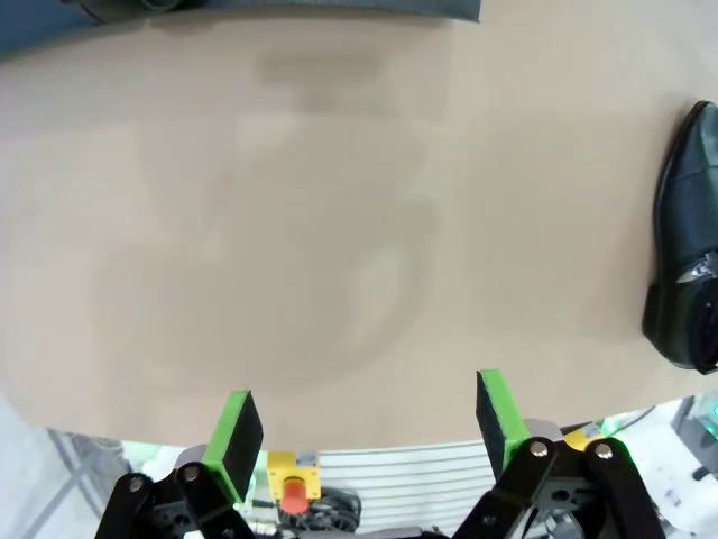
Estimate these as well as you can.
Q1. What's the depth to point (176, 365)? Give it in cm. Round it. Write numbers in words.
A1. Thirty-four centimetres

Q2. what depth is point (180, 23) at
Give it in cm. Round it. Write numbers in words.
A2. Twenty-three centimetres

Q3. How far is point (257, 125) to point (661, 36)? Give it in cm. Round it. Write numbers in words.
A3. Thirty-eight centimetres

